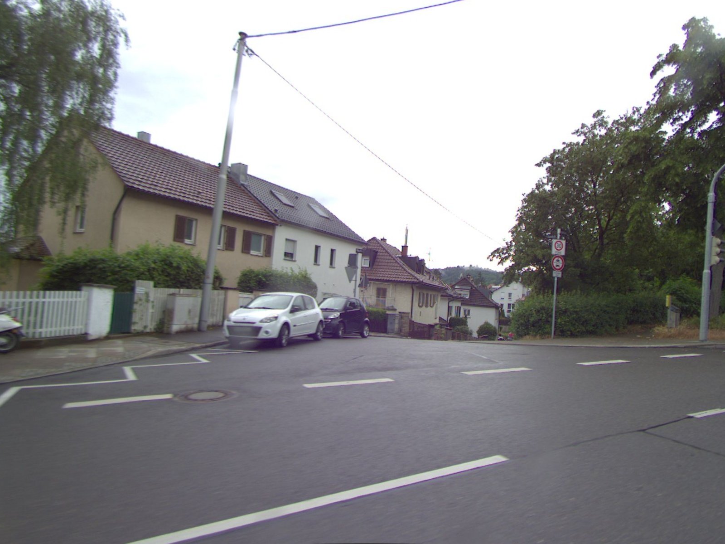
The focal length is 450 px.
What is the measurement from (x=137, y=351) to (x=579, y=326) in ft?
53.4

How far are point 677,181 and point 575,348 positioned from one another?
30.8 feet

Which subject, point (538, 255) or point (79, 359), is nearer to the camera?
point (79, 359)

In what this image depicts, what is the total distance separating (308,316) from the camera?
14.0 metres

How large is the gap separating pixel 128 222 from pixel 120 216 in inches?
12.6

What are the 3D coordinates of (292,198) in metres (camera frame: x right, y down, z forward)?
(-4.43, -4.47, 28.55)

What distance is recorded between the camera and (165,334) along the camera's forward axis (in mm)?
12659

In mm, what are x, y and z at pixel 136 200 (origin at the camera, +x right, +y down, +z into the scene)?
(-8572, -2603, 17082)

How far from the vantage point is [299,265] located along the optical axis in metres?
24.8

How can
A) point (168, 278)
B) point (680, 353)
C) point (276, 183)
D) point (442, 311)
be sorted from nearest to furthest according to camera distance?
point (680, 353) → point (168, 278) → point (276, 183) → point (442, 311)

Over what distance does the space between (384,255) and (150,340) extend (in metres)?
27.6

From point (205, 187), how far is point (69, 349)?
497 inches

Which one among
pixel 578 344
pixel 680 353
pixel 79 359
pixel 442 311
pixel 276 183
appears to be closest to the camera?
pixel 79 359

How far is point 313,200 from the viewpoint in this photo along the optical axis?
31767 millimetres

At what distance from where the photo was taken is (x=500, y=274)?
22.4 meters

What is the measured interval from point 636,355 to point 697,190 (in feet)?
31.7

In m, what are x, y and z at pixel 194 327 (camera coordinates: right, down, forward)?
(-5.17, 1.63, 13.77)

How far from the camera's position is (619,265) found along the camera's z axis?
67.8ft

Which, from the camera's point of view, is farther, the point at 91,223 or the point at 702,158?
the point at 91,223

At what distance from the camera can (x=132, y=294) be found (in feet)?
39.4

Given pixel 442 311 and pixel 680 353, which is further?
pixel 442 311

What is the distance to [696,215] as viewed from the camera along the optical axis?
17202mm

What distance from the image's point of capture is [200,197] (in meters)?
19.4
